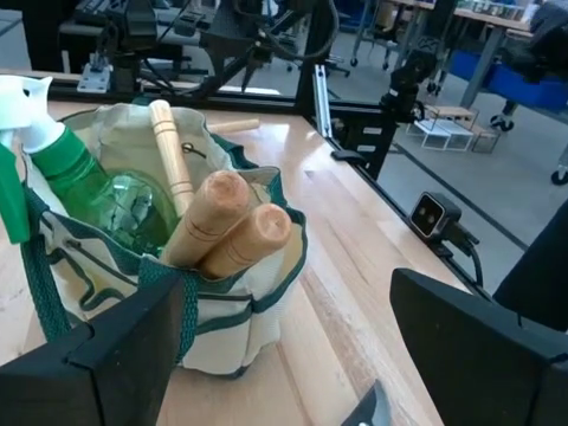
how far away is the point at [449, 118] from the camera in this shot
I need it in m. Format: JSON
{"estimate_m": 3.825}
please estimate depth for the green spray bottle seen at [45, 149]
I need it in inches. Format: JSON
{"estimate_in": 7.7}
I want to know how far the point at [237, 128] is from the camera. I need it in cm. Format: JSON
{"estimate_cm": 64.5}
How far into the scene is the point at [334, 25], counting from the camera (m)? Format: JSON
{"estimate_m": 0.738}
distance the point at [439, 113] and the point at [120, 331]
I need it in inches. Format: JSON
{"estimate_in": 160.7}
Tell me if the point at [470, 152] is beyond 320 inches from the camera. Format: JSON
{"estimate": false}
